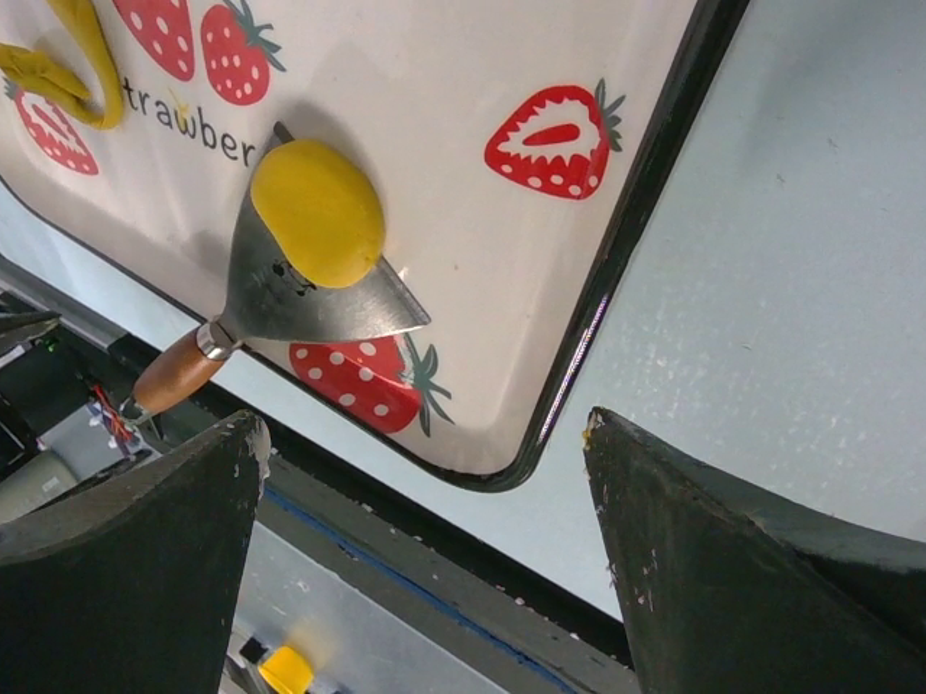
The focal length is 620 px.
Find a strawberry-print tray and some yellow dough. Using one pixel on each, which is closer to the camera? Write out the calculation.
Strawberry-print tray: pixel (486, 97), depth ~ 16.9 cm
Yellow dough: pixel (311, 191), depth ~ 21.3 cm
Comparison: 16.9 < 21.3
Answer: strawberry-print tray
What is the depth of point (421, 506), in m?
0.351
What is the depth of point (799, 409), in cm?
17.4
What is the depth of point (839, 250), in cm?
14.4
